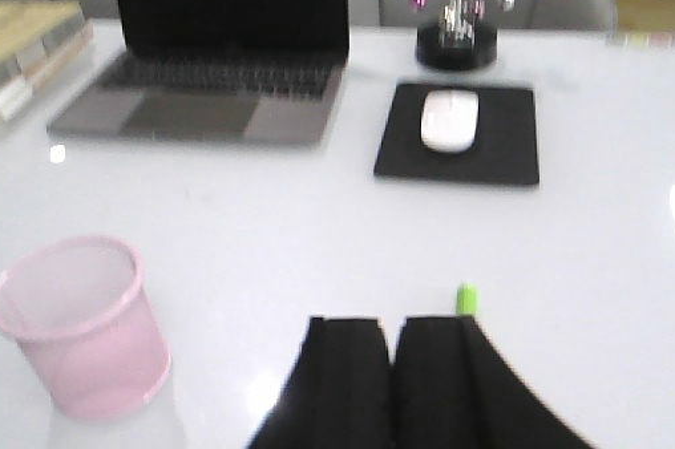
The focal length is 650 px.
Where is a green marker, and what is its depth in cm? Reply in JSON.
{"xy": [467, 296], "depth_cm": 50.5}
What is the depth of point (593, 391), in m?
0.455
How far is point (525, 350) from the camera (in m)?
0.483
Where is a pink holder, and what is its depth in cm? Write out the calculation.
Pixel: (71, 303)
Edges: (53, 246), (106, 418)
Apparent span = √((106 - 53)² + (418 - 246)²) = 180 px
Actual span ≈ 12.0 cm
Distance = focal length × actual span / apparent span = 650 × 12.0 / 180 = 43.3 cm
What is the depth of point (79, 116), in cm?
72.6
